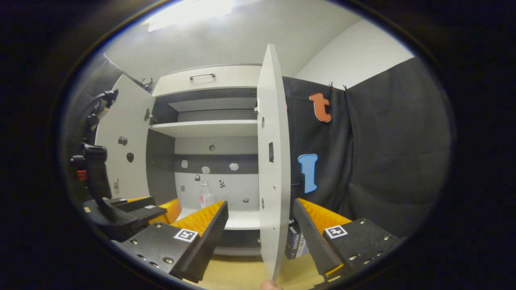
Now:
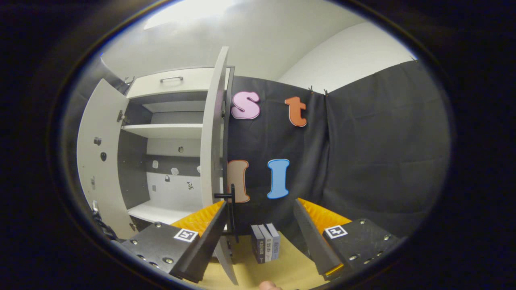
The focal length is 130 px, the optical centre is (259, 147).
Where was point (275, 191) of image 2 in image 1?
[305, 185]
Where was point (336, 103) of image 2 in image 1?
[356, 98]
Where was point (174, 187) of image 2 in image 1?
[205, 186]
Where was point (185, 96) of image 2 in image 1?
[218, 94]
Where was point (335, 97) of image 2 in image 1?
[354, 92]
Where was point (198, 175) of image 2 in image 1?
[230, 172]
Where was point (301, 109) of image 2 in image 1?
[325, 105]
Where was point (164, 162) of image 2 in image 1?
[194, 161]
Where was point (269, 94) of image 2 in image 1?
[294, 90]
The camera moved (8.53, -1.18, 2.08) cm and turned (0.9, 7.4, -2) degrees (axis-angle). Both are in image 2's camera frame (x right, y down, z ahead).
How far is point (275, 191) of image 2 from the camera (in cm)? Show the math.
Match in image 1: (305, 185)
Lens distortion: too large to triangulate
Depth by eye ≈ 79.5 cm
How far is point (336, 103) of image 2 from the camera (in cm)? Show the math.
Match in image 1: (356, 98)
Lens distortion: too large to triangulate
Depth by eye ≈ 88.2 cm
